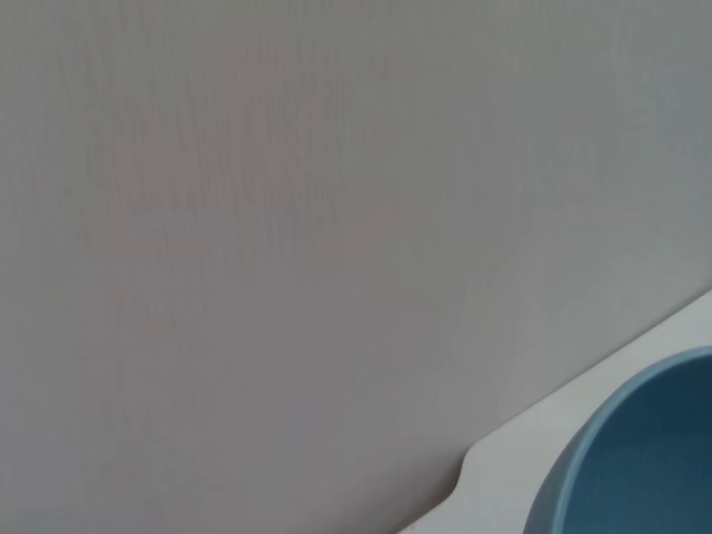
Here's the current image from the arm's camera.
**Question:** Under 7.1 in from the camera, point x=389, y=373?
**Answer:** no

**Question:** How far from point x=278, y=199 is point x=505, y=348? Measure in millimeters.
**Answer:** 232

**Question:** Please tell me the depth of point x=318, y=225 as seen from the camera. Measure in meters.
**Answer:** 0.327

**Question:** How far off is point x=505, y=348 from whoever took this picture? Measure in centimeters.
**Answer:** 47.1

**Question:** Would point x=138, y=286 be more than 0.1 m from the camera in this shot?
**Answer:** yes

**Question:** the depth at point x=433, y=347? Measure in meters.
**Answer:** 0.418

